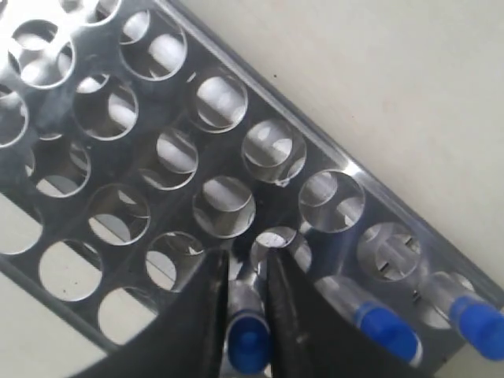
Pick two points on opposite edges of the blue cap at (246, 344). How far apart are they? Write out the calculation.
Actual size ≈ 1.0 cm
Endpoints: (227, 344), (269, 344)
Apparent size = 269 − 227 = 42 px
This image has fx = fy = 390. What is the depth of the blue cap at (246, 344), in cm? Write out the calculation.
Distance from the camera = focal length × actual size ÷ apparent size = 390 × 1.0 ÷ 42 = 9.3 cm
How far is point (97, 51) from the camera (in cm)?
12.7
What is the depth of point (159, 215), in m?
0.136
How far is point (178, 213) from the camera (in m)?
0.136
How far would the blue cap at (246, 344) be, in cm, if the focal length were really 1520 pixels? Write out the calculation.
Distance from the camera = focal length × actual size ÷ apparent size = 1520 × 1.0 ÷ 42 = 36.2 cm
